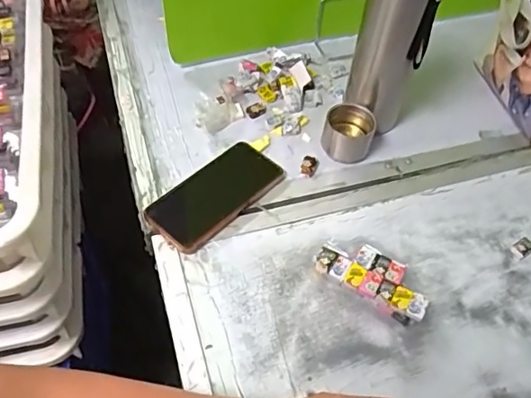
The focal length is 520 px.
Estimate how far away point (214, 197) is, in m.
0.61
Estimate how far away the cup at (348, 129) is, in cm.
66.9
